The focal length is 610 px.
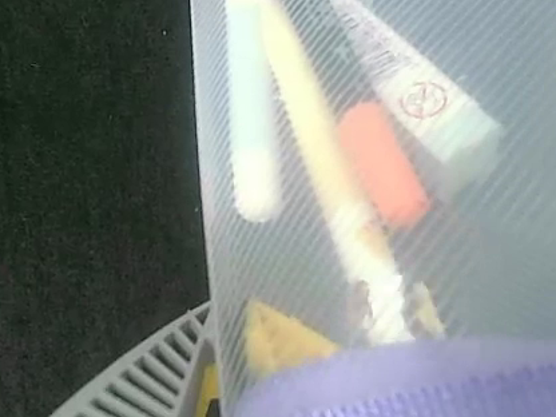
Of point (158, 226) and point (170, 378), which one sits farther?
point (158, 226)

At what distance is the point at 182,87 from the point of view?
233mm

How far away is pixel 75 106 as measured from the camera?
236 mm

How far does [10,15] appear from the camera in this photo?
230mm

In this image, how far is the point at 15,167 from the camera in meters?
0.24

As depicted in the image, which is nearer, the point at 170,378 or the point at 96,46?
the point at 170,378

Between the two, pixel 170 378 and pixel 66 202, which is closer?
pixel 170 378

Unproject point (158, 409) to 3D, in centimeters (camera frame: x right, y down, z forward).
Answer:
(-1.8, 3.0, 8.9)

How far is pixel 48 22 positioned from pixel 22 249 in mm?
89

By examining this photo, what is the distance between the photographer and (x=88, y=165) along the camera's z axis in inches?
9.45

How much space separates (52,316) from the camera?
0.25 m

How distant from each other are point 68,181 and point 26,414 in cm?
10.4

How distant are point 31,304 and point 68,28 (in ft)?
0.36

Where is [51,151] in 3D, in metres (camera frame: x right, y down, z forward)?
(-0.088, -0.022, 0.239)

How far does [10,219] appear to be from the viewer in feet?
0.80

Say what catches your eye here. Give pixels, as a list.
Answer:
- purple-edged clear mesh pouch (443,179)

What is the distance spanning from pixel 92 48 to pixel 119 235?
7.2cm

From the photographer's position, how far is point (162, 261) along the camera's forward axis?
0.25m
